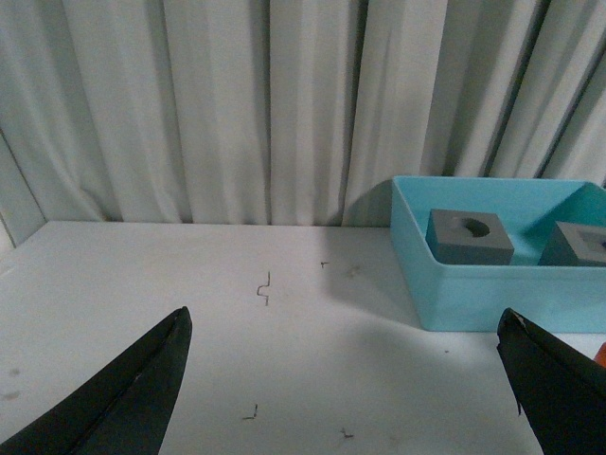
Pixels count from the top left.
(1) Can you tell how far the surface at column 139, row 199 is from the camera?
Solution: 0.626 metres from the camera.
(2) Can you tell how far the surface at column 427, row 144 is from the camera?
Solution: 0.578 metres from the camera.
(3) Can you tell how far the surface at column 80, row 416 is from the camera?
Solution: 0.064 metres from the camera.
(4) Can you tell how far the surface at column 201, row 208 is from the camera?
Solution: 0.638 metres from the camera.
